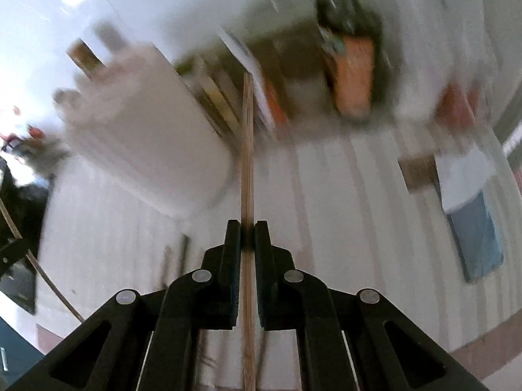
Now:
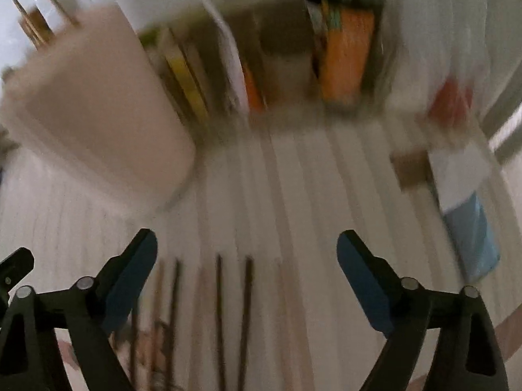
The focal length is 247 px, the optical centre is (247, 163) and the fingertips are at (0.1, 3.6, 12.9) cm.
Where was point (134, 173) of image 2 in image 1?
[180, 180]
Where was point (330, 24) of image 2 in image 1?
[337, 49]
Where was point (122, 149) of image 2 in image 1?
[170, 162]
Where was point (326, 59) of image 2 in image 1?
[338, 78]
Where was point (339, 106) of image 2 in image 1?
[353, 118]
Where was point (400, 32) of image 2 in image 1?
[405, 43]
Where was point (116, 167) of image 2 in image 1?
[166, 175]
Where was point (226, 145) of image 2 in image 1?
[257, 155]
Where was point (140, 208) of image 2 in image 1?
[186, 207]
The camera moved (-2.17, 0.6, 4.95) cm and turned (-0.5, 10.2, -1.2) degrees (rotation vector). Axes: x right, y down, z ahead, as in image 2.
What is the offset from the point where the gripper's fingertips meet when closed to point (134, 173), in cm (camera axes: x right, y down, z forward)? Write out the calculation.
Same point in image 1: (180, 180)
Lens distortion: small
Corrected for the turn = (180, 180) rotated by (0.5, -10.2, 1.2) degrees = (130, 177)
Shift in x = 130 - 134 = -4 px, too small to triangulate
Depth: about 18.7 cm
Right of the camera: about -9.2 cm
Down from the camera: about 0.9 cm
Offset = (right, down, depth) - fingertips = (-9.2, 0.9, 18.7) - (0.1, 3.6, 12.9) = (-9.3, -2.7, 5.8) cm
Between the fingers? no
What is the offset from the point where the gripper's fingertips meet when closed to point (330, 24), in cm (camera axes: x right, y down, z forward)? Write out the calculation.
Same point in image 1: (337, 49)
Lens distortion: noticeable, but triangulation still works here
Corrected for the turn = (337, 49) rotated by (0.5, -10.2, 1.2) degrees = (292, 53)
Shift in x = 292 - 330 = -38 px
Pixels from centre = 292 - 247 = 45 px
Depth = (focal length * move right - pixels from centre * move ahead) / shift = (247 * (-2.17) - 45 * 4.95) / (-38) = (-535.99 - 222.75) / (-38) = -758.74 / (-38) = 20.0 cm
Right of the camera: about 8.1 cm
Down from the camera: about -13.4 cm
Offset = (right, down, depth) - fingertips = (8.1, -13.4, 20.0) - (0.1, 3.6, 12.9) = (8.0, -17.0, 7.1) cm
Between the fingers? no
